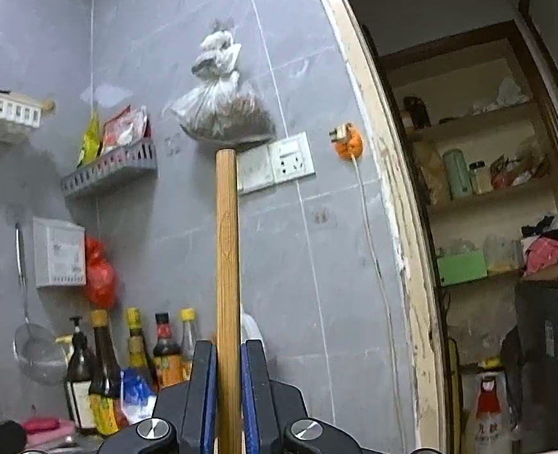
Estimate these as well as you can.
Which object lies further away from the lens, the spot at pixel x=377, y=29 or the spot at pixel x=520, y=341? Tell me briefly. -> The spot at pixel x=377, y=29, I'd say.
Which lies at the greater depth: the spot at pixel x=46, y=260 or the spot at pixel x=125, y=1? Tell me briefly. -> The farther one is the spot at pixel x=125, y=1.
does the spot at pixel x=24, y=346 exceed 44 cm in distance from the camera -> yes
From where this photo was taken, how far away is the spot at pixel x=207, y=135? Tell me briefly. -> About 77.3 cm.
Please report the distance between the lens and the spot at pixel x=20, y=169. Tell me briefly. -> 81.1 cm or so.
